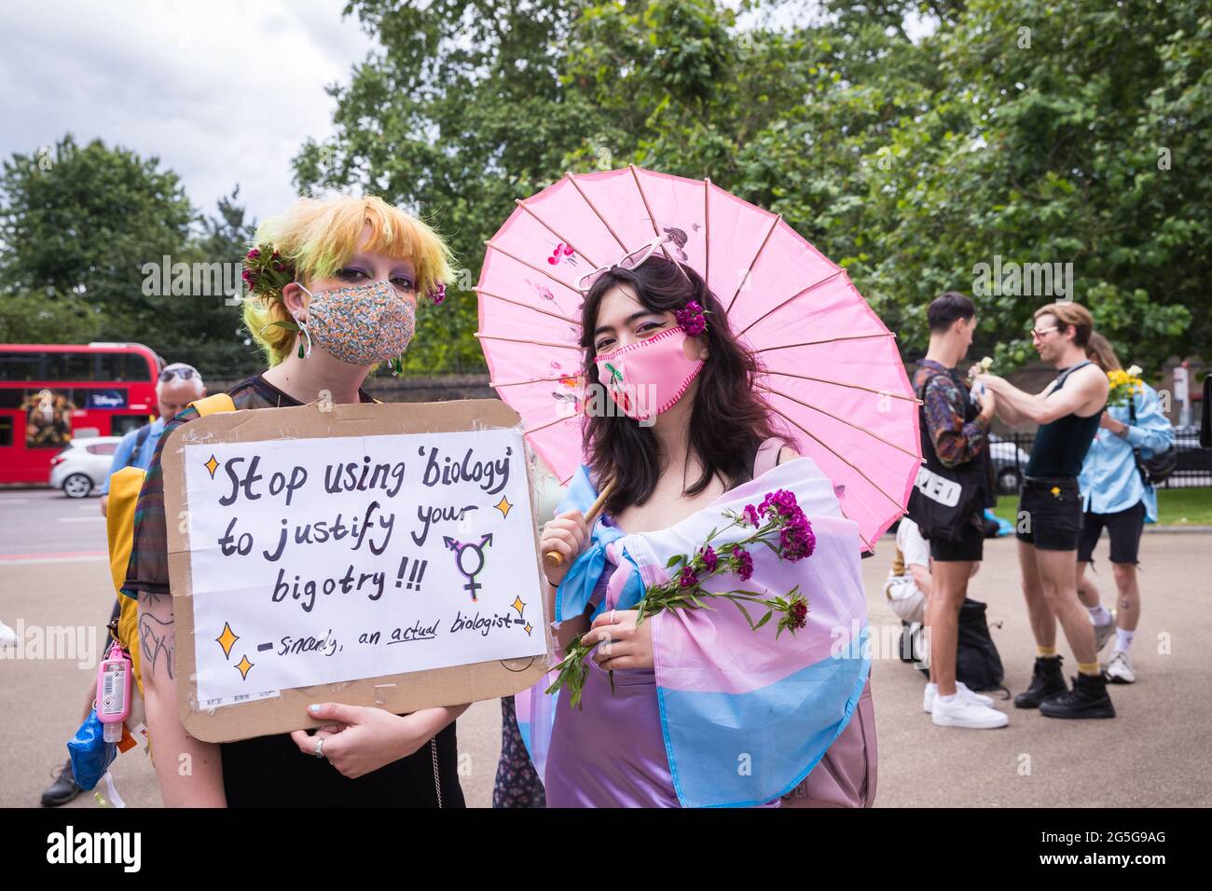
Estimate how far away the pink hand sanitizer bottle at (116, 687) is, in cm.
194.5
